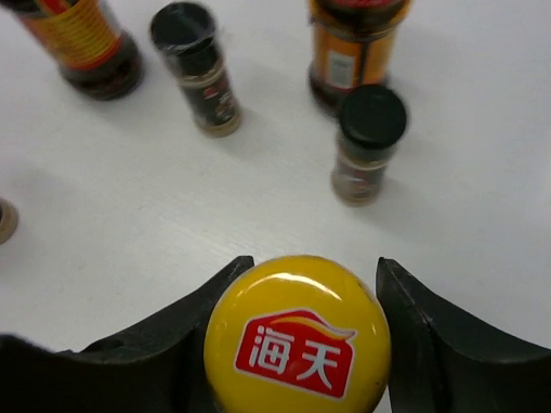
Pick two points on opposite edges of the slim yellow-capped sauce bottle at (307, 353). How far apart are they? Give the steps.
Physical span ≈ 3.6 cm
Opposite edges: (204, 353), (390, 353)
Span in pixels = 390 - 204 = 186 px
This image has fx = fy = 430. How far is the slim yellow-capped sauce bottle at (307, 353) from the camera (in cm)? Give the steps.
Distance from the camera = focal length * physical span / span in pixels = 430 * 3.6 / 186 = 8.3 cm
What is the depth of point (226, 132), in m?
0.343
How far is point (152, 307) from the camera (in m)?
0.302
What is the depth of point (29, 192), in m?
0.329
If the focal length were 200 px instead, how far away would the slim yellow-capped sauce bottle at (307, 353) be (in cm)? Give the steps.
Distance from the camera = focal length * physical span / span in pixels = 200 * 3.6 / 186 = 3.9 cm
